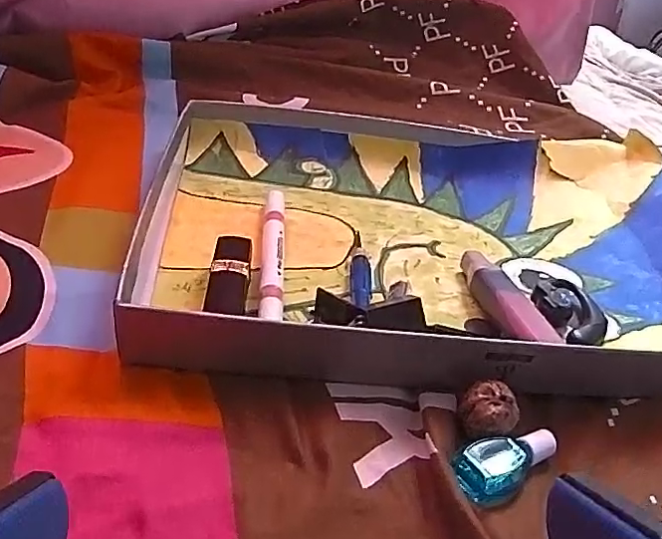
The surface at 59,297 and the surface at 241,88: which one is nearer to the camera?
(1) the surface at 241,88
(2) the surface at 59,297
(2)
From where this photo was taken, how far away is the surface at 165,363?
(1) 0.167 m
(2) 0.240 m
(3) 0.346 m
(3)
Looking at this photo, is the surface at 171,272 farther from the camera than the surface at 188,185?
(1) Yes
(2) No
(2)
Is distance camera to the surface at 484,67 smaller than 0.4 m?
(1) No
(2) Yes
(1)
is the camera less than 2 m away from the surface at 657,68
(1) Yes
(2) No
(1)
How far do you reckon the surface at 165,363 is from the surface at 188,185?
(1) 0.364 m
(2) 0.094 m
(3) 0.185 m
(3)
Please compute the straight-line distance between the surface at 59,297 and the surface at 171,272.
(1) 0.265 m
(2) 0.132 m
(3) 0.066 m
(3)
